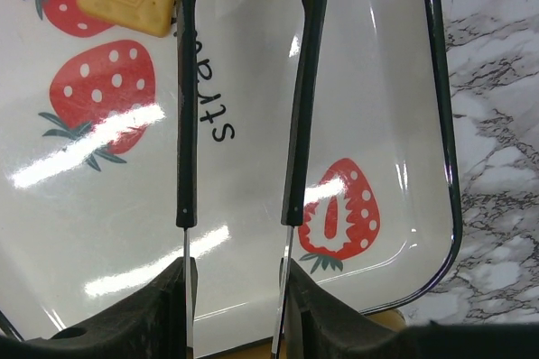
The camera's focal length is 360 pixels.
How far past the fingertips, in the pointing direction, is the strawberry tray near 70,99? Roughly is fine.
3 inches
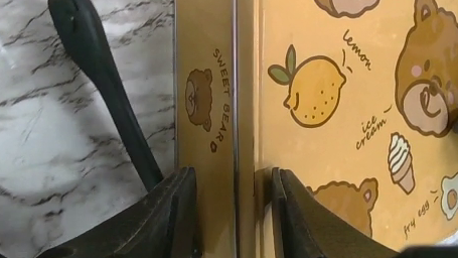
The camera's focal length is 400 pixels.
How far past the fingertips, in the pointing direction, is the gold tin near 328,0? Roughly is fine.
2 inches
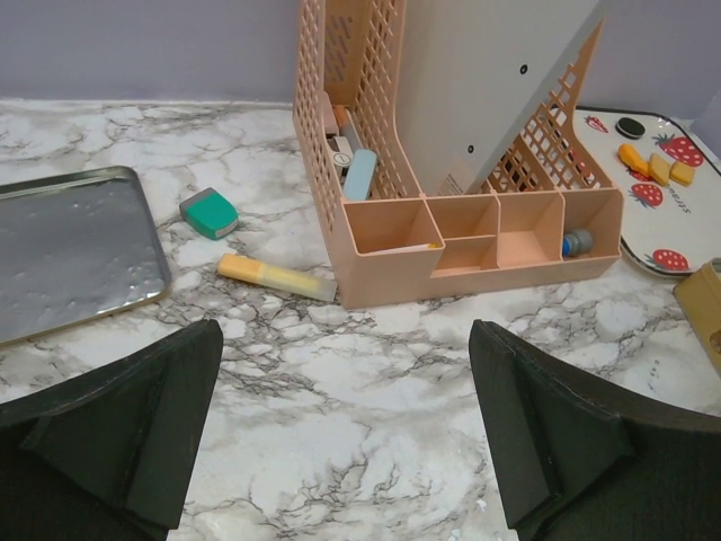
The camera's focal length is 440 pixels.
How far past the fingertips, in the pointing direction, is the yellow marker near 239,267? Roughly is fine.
8 inches
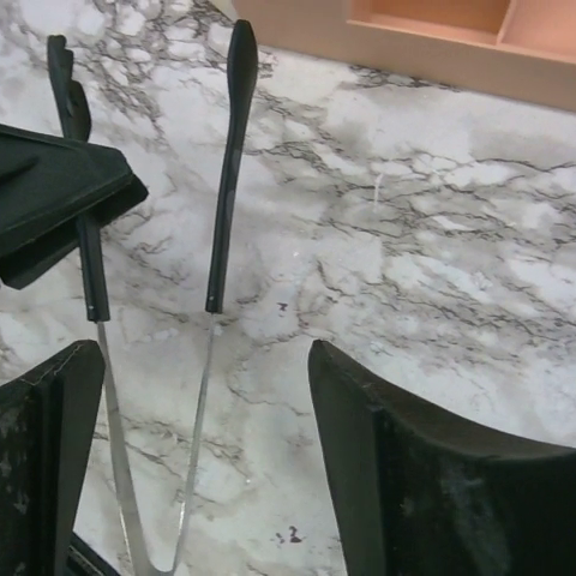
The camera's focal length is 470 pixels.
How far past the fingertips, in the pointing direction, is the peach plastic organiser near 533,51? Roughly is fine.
6 inches
